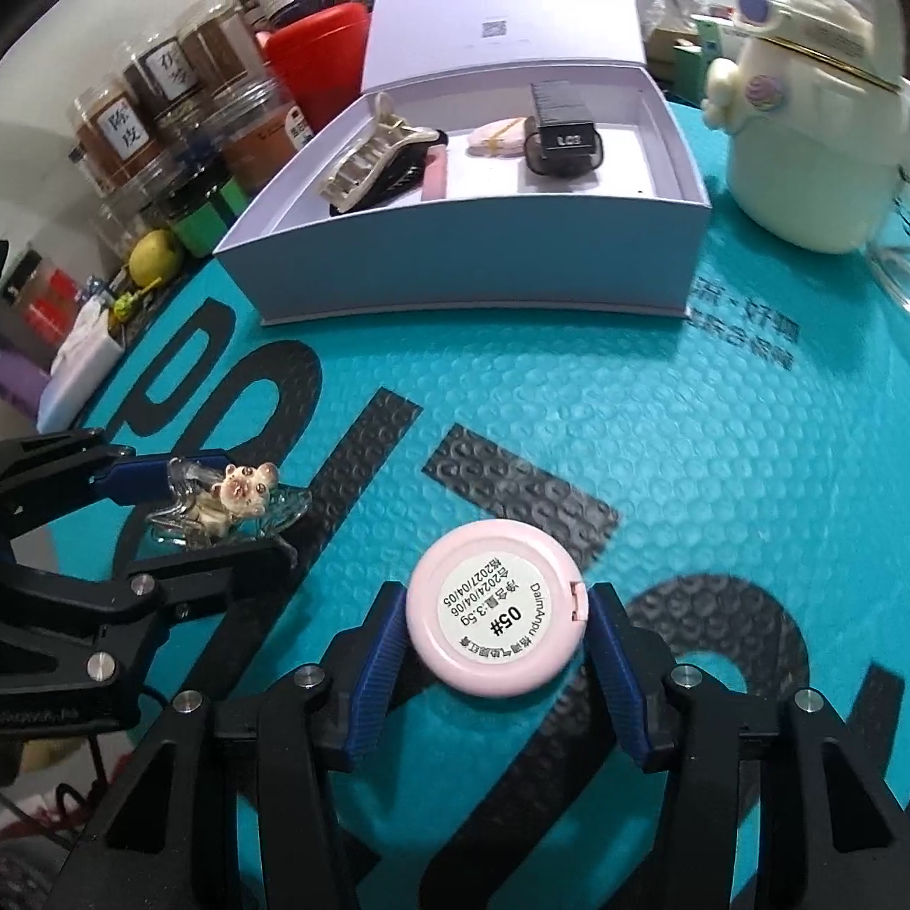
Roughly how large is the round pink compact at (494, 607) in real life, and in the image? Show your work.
True size ≈ 4.8 cm
Opposite edges: (420, 558), (571, 658)
Apparent size = √((571 − 420)² + (658 − 558)²) = 181 px
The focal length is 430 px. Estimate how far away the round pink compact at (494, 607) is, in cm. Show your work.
Depth = focal length × true size / apparent size = 430 × 4.8 / 181 = 11.4 cm
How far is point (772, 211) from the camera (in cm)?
15.9
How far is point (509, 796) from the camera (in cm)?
10.9
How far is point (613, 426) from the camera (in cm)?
15.0
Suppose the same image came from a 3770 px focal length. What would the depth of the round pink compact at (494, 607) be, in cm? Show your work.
Depth = focal length × true size / apparent size = 3770 × 4.8 / 181 = 100.0 cm
